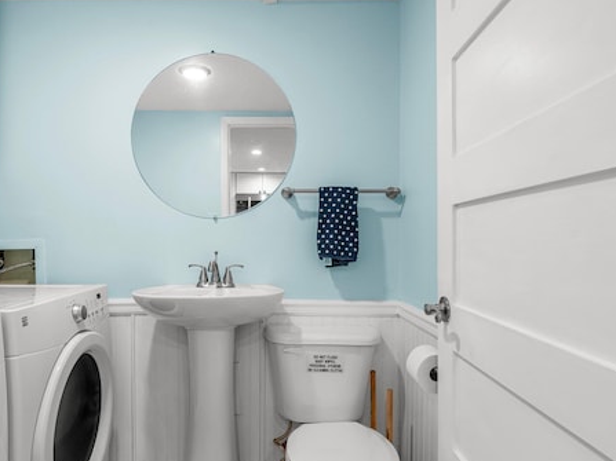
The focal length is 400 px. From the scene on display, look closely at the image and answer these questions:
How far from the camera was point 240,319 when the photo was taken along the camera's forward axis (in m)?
1.41

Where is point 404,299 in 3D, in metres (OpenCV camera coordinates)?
(0.41, 0.30, 1.75)

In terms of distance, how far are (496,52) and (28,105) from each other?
1891 mm

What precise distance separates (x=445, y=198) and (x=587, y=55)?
47cm

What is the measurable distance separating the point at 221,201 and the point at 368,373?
98cm

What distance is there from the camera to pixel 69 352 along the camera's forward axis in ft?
3.89

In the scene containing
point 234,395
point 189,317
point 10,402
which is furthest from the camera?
point 234,395

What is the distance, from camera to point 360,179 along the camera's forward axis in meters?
1.84

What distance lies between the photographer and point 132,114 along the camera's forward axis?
5.77ft

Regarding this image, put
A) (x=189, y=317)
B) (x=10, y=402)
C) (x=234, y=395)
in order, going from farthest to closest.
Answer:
(x=234, y=395), (x=189, y=317), (x=10, y=402)

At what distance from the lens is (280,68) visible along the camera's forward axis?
1828 millimetres

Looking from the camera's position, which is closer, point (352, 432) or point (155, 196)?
point (352, 432)

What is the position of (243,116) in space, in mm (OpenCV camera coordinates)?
(-302, -518, 1801)

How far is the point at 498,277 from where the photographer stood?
0.77 m

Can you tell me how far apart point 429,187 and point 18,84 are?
1.85m

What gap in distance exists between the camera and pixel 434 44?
1.49 m

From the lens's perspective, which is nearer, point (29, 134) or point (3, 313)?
point (3, 313)

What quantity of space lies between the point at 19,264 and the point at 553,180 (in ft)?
6.59

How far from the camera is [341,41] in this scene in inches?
73.0

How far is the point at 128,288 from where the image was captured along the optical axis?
1731mm

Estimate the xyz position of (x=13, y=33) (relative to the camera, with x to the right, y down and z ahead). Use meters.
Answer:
(-1.35, -0.90, 1.72)

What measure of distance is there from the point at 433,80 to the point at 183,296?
3.88 feet

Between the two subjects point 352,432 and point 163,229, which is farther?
point 163,229
